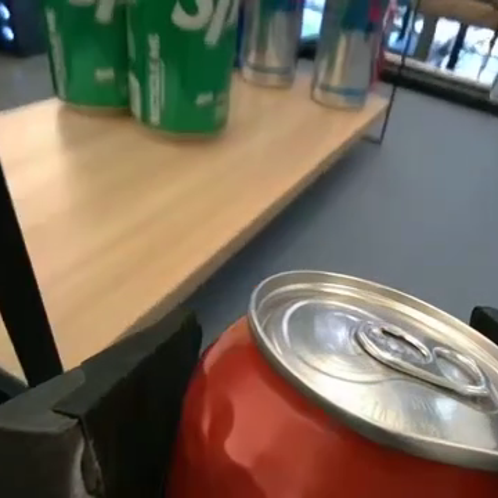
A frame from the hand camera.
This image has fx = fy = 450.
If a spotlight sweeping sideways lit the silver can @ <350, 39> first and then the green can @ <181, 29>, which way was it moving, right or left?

left

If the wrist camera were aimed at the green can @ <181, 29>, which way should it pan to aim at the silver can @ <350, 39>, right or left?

right

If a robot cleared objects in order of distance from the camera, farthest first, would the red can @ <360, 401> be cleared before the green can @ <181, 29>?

no

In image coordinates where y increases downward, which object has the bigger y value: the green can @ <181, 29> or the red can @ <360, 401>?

the red can

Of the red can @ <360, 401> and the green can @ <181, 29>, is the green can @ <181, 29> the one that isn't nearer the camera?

yes

